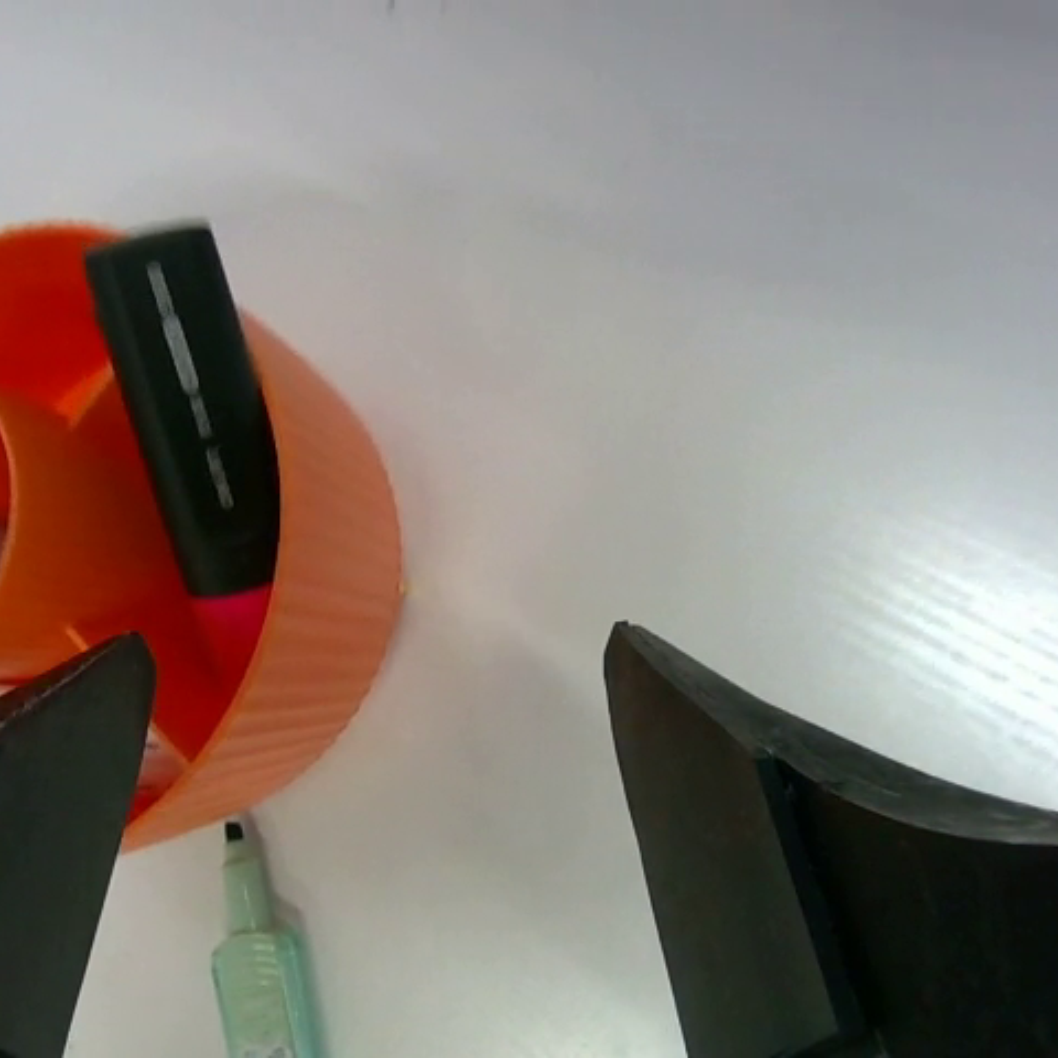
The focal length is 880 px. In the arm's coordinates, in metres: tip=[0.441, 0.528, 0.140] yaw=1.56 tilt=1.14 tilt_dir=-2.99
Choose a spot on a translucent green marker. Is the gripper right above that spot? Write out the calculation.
Translucent green marker: at (258, 964)
Going straight down, the gripper lands at: (507, 684)
Error right in the image: about -0.072 m
Error up in the image: about -0.075 m
Image right, in the arm's axes = (cos(yaw), sin(yaw)) = (cos(1.56), sin(1.56)) = (0.011, 1.000)
Image up, in the arm's axes = (-sin(yaw), cos(yaw)) = (-1.000, 0.011)
Move = error right * image right + error up * image up = -0.072 * (0.011, 1.000) + (-0.075) * (-1.000, 0.011) = (0.074, -0.073) m
Target = tip + move = (0.441, 0.528) + (0.074, -0.073) = (0.515, 0.455) m
Distance to move = sqrt(0.074^2 + (-0.073)^2) = 0.104 m
Lined up (within 0.02 m)? 0.104 >= 0.02, so no
